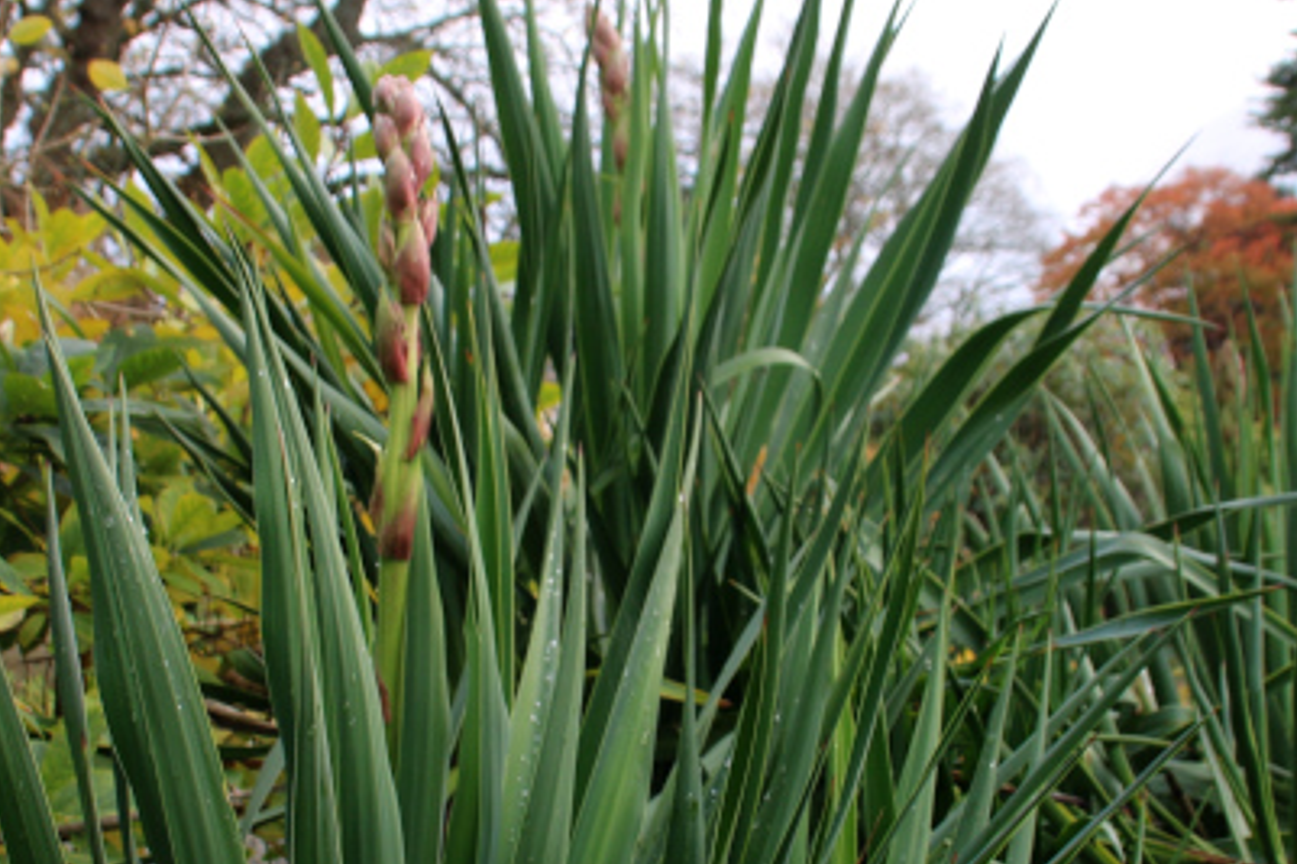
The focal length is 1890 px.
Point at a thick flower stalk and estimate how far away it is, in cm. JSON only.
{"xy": [402, 309], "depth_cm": 127.6}
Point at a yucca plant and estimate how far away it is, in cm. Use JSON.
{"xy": [609, 283], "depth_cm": 189.7}
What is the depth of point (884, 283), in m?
1.956
